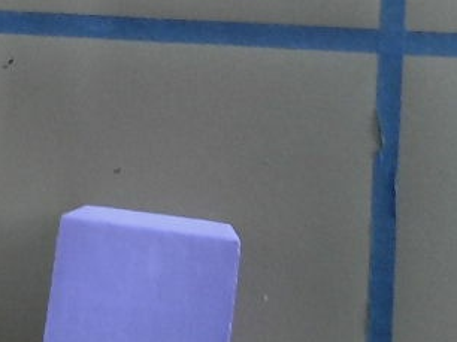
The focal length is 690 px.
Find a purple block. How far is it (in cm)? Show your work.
Position in the image: (142, 283)
Edges: (49, 304), (230, 329)
Size in pixels = √((230 - 49)² + (329 - 304)²) = 183 px
Actual size ≈ 5.9 cm
Distance = focal length × actual size / size in pixels = 690 × 5.9 / 183 = 22.2 cm
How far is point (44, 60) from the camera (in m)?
0.292
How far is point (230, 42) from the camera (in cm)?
28.8
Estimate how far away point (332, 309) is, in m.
0.277
